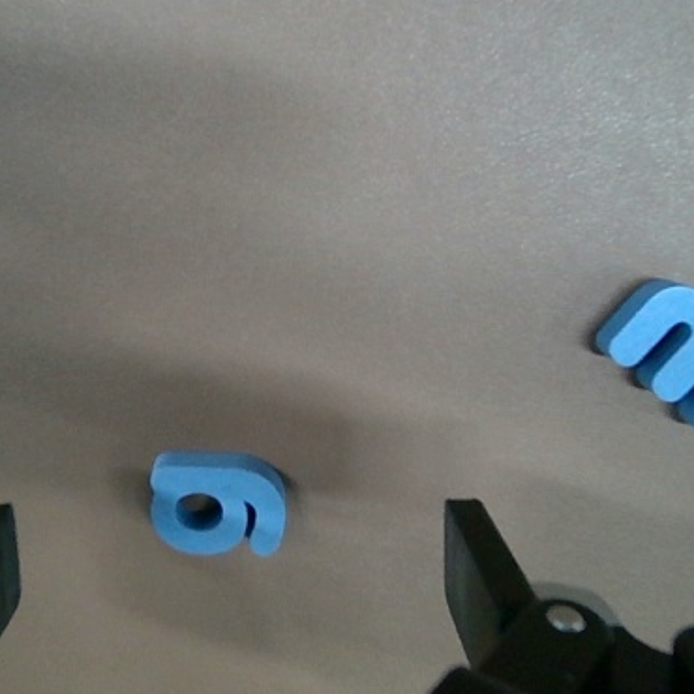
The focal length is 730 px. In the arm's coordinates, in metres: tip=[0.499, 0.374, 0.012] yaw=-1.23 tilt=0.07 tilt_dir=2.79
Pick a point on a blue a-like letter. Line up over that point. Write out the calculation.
Blue a-like letter: at (218, 503)
Going straight down, the gripper lands at: (235, 490)
Gap right in the picture ~ -0.005 m
Gap up in the picture ~ -0.008 m
Picture right, in the arm's axes = (cos(yaw), sin(yaw)) = (cos(-1.23), sin(-1.23)) = (0.334, -0.942)
Picture up, in the arm's axes = (-sin(yaw), cos(yaw)) = (0.942, 0.334)
Move = gap right * picture right + gap up * picture up = -0.005 * (0.334, -0.942) + (-0.008) * (0.942, 0.334) = (-0.009, 0.002) m
Goal = tip + move = (0.499, 0.374) + (-0.009, 0.002) = (0.490, 0.376) m
Distance to move = sqrt((-0.009)**2 + 0.002**2) = 0.009 m
Lined up before the move (within 0.02 m)? 0.009 < 0.02, so yes
